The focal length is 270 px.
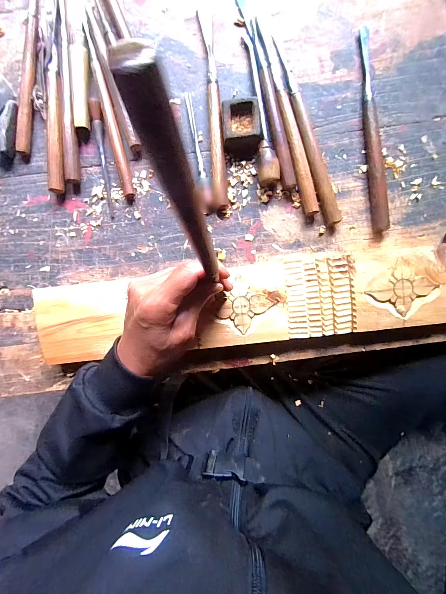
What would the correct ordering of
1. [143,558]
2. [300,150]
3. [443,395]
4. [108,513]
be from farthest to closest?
1. [443,395]
2. [300,150]
3. [108,513]
4. [143,558]

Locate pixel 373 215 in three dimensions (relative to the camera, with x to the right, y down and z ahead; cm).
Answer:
(19.7, -10.6, 34.8)

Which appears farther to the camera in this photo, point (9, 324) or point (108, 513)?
point (9, 324)

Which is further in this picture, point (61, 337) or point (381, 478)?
point (381, 478)

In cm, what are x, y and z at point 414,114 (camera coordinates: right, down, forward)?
(24.8, -23.6, 34.6)

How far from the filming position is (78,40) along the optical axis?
1.114 feet

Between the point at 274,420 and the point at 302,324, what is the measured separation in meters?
0.159

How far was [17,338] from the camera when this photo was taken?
37.0 cm

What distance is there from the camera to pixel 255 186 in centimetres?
35.4

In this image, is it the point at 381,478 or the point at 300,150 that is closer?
the point at 300,150

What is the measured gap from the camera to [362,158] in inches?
13.77

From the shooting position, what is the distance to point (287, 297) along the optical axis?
0.333m

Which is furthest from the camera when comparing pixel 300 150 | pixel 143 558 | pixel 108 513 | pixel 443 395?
pixel 443 395

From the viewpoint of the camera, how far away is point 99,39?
1.104 feet

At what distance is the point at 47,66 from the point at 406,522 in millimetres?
1426

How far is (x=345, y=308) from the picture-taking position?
0.333 meters

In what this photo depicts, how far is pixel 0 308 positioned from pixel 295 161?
443 millimetres

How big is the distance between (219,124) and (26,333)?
1.250ft

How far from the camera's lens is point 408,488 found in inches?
34.54

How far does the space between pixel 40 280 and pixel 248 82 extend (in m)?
0.385

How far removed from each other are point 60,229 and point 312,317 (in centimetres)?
35.5

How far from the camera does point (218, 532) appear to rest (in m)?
0.210

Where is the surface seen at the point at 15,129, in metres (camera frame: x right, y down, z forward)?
(-0.268, -0.216, 0.344)
